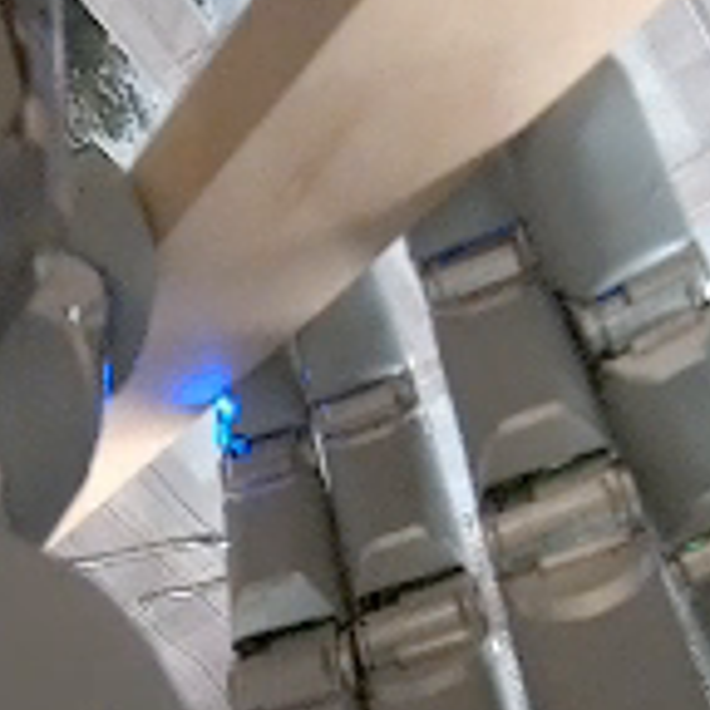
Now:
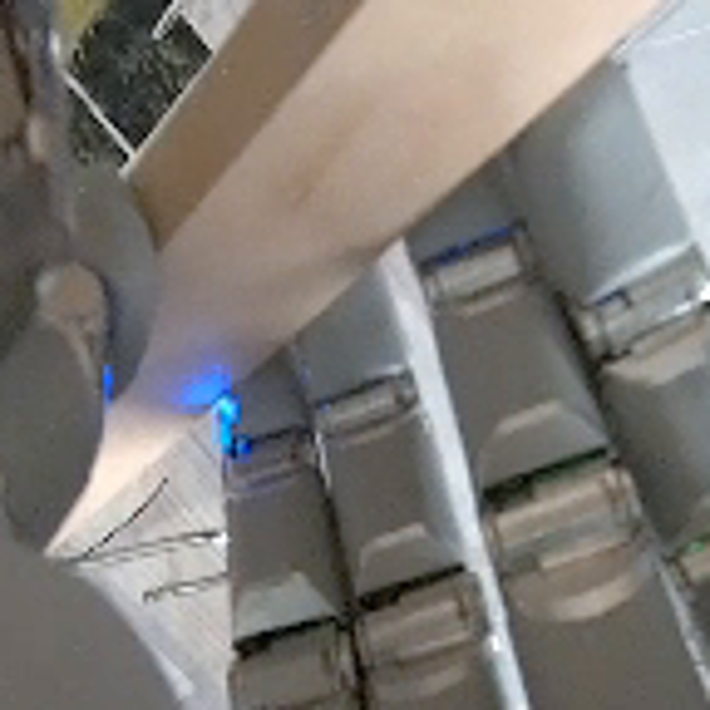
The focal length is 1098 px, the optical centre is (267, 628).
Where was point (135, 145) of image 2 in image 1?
out of view
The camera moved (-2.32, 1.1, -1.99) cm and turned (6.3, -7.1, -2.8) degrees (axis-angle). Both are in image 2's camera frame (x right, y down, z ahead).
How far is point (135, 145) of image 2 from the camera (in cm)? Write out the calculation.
Match in image 1: out of view, so can't triangulate
Depth ≈ 60.5 cm
